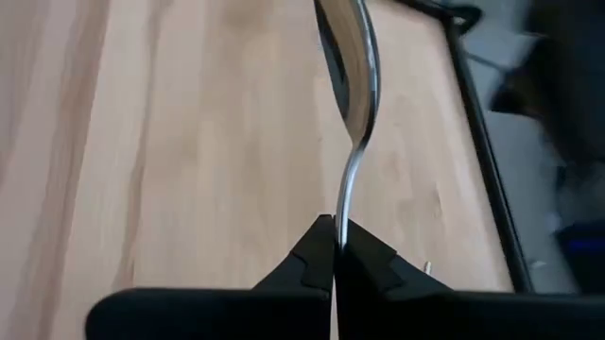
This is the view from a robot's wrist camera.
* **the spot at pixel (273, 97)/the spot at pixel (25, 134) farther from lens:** the spot at pixel (273, 97)
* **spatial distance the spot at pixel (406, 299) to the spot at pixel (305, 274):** 2.1 cm
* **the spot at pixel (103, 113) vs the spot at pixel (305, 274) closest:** the spot at pixel (305, 274)
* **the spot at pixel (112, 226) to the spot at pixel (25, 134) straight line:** 10.0 cm
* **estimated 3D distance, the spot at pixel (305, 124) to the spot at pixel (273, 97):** 4.9 cm
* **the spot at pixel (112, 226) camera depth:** 24.8 cm
